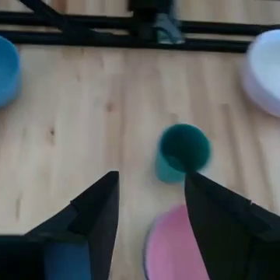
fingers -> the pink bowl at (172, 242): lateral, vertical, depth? 4.7 centimeters right, 20.5 centimeters down, 18.8 centimeters forward
